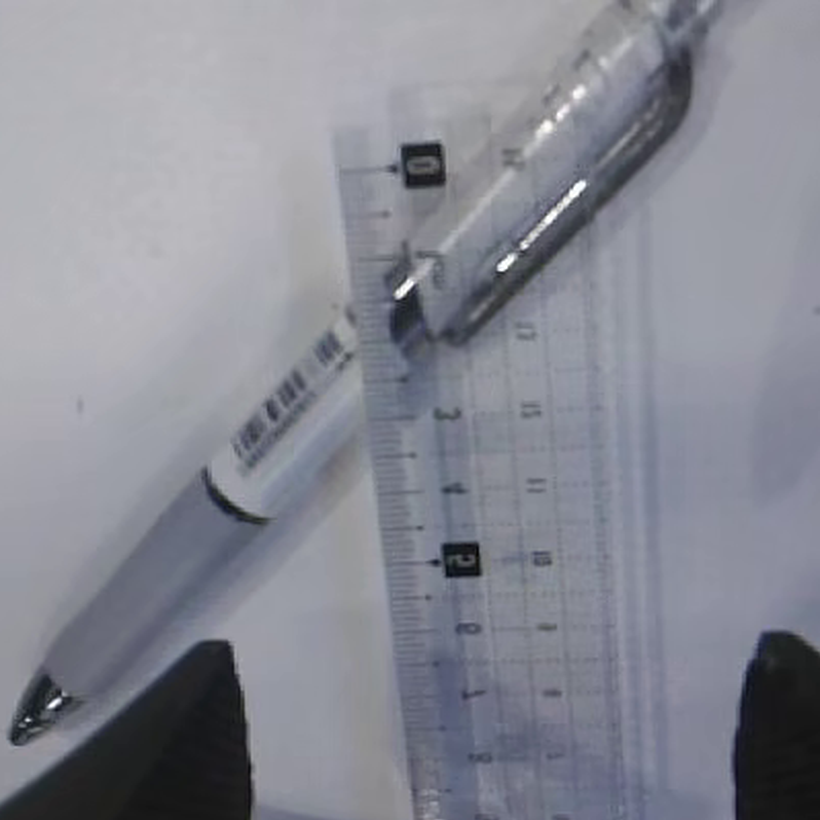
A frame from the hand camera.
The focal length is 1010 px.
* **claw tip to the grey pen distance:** 69 mm
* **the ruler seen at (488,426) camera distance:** 132 mm
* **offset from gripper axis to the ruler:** 1 mm right, 22 mm up
